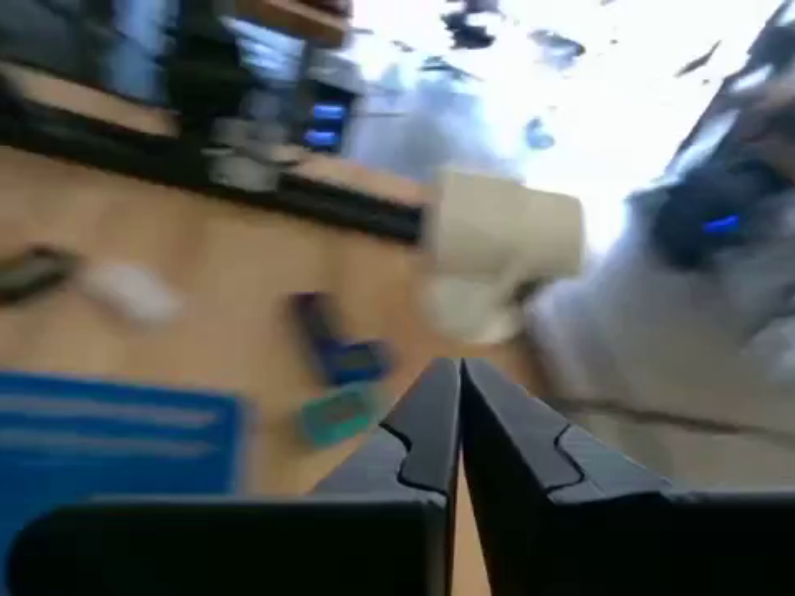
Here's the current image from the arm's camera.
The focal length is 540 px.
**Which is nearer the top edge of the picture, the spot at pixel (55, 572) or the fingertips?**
The fingertips

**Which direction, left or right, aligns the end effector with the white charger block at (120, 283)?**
Left

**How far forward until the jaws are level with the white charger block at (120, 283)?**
30.6 centimeters

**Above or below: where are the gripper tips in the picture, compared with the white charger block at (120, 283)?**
Below

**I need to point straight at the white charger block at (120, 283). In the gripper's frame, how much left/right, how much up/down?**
Left 24.8 centimeters; down 8.4 centimeters

